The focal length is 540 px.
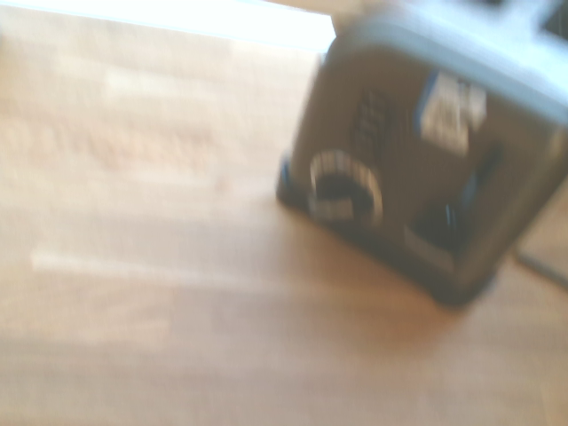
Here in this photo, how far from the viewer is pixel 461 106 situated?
273 mm

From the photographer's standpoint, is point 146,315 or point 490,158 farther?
point 146,315

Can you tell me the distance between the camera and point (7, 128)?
1.419 feet

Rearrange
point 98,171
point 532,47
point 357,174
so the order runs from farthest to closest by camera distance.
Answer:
point 98,171 → point 357,174 → point 532,47

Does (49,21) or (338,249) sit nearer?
(338,249)

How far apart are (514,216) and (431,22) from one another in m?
0.113

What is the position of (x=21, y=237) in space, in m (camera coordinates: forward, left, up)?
(0.382, 0.185, -0.021)

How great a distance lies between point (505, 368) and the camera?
14.78 inches

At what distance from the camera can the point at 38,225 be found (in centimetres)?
38.9

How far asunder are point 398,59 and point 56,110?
300 millimetres

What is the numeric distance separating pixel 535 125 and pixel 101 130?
0.329 metres

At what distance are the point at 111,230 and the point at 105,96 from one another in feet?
0.451

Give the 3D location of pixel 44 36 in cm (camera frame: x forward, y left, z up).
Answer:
(49.4, 21.8, 15.6)

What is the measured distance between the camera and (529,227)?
30.5 centimetres

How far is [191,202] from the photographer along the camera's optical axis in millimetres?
417

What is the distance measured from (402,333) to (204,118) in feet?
0.795

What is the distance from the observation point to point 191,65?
1.657 ft

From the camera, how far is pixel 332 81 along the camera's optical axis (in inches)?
12.29

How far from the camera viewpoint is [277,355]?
1.176 ft

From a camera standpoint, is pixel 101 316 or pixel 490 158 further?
pixel 101 316

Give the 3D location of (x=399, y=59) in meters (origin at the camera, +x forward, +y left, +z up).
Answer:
(0.281, -0.060, 0.077)

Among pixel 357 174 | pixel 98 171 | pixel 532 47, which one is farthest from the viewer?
pixel 98 171

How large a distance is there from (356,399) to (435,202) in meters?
0.137
